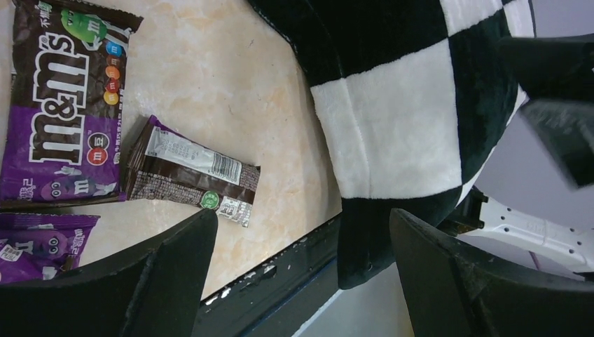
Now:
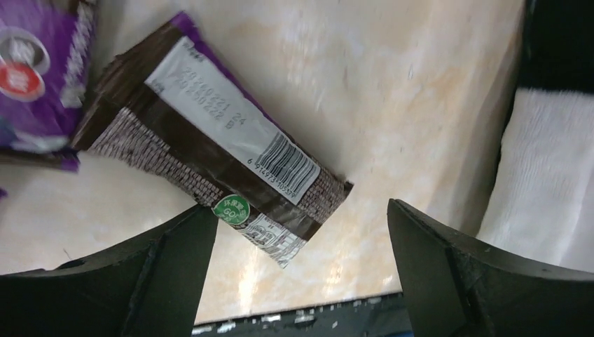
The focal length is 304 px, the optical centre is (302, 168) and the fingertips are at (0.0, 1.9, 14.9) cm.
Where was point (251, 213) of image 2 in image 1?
[219, 198]
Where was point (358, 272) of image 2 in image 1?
[285, 222]
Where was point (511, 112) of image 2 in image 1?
[313, 99]
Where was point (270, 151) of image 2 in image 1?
[215, 163]
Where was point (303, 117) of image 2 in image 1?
[218, 138]
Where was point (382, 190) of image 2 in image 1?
[274, 164]
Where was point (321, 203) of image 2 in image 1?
[250, 180]
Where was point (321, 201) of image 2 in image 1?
[249, 178]
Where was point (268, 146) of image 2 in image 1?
[213, 160]
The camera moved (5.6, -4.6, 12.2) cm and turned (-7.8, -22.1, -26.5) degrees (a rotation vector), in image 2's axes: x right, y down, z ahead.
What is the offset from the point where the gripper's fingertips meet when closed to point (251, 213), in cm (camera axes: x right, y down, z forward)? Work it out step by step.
In image 1: (219, 198)
Lens distortion: small
Without the rotation = (219, 198) rotated by (7.8, 22.1, 26.5) degrees = (339, 145)
Shift in x = 339 - 251 = 88 px
Pixels from centre = 339 - 302 = 37 px
Depth = (focal length * move right - pixels from centre * move ahead) / shift = (304 * 5.6 - 37 * 12.2) / 88 = (1702.4 - 451.4) / 88 = 1251 / 88 = 14.2 cm
Right of the camera = (x - centre x) * depth / focal length = (251 - 302) * 14.2 / 304 = -2.4 cm
Down from the camera = (y - centre y) * depth / focal length = (213 - 168) * 14.2 / 304 = 2.1 cm
From the fingertips = (right, down, depth) - fingertips = (-2.4, 2.1, 14.2) - (0.0, 1.9, 14.9) = (-2.4, 0.2, -0.7) cm
Between the fingers? maybe
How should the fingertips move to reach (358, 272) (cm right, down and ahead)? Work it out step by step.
In image 1: (285, 222)
Lens distortion: small
Without the rotation = (285, 222) rotated by (7.8, 22.1, 26.5) degrees = (387, 196)
Shift in y = 196 - 272 = -76 px
Pixels from centre = 196 - 168 = 28 px
Depth = (focal length * move down - pixels from centre * move ahead) / shift = (304 * (-4.6) - 28 * 12.2) / (-76) = (-1398.4 - 341.6) / (-76) = -1740 / (-76) = 22.9 cm
Right of the camera = (x - centre x) * depth / focal length = (358 - 302) * 22.9 / 304 = 4.2 cm
Down from the camera = (y - centre y) * depth / focal length = (272 - 168) * 22.9 / 304 = 7.8 cm
From the fingertips = (right, down, depth) - fingertips = (4.2, 7.8, 22.9) - (0.0, 1.9, 14.9) = (4.2, 5.9, 8.0) cm
Between the fingers? no
